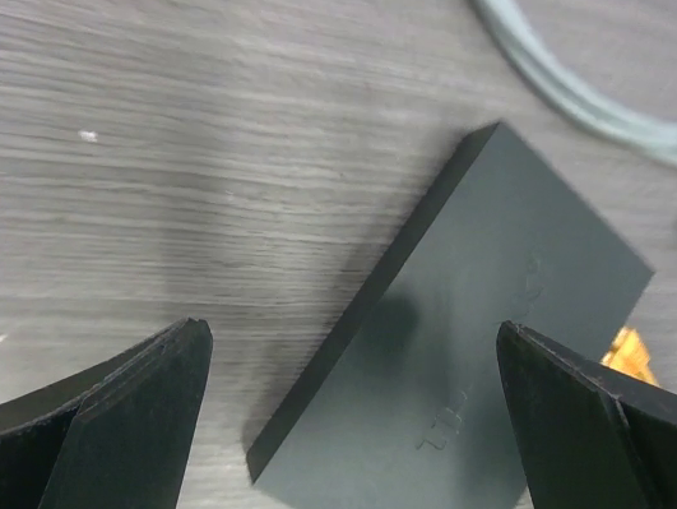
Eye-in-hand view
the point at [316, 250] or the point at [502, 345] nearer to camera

The point at [502, 345] is the nearer one.

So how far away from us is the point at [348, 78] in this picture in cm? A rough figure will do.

It's 19 cm away.

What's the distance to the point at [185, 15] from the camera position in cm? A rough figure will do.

Maybe 18 cm.

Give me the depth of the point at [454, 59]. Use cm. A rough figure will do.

Roughly 21 cm from the viewpoint.

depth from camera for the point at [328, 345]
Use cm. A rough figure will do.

Maybe 19 cm.

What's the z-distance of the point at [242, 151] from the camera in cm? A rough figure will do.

Roughly 18 cm.

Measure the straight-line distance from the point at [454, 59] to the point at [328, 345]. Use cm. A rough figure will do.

Just about 13 cm.

